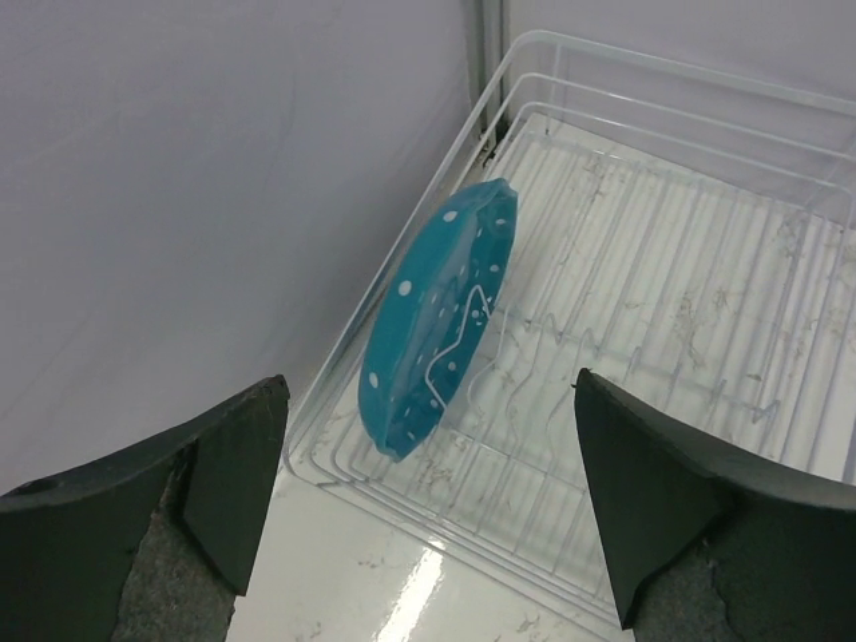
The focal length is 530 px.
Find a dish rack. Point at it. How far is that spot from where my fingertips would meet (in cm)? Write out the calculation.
Where the fingertips would meet: pixel (429, 388), depth ≈ 14.9 cm
Dish rack: pixel (682, 266), depth ≈ 46.3 cm
Ahead = object depth - fingertip depth = 46.3 - 14.9 = 31.4 cm
Right of the fingertips ≈ 22.1 cm
Down from the fingertips ≈ -6.8 cm
Total distance = sqrt(ahead^2 + right^2 + down^2) = sqrt(31.4^2 + 22.1^2 + (-6.8)^2) = 39.0 cm
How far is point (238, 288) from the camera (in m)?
0.361
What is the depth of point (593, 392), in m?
0.132
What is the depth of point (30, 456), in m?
0.277
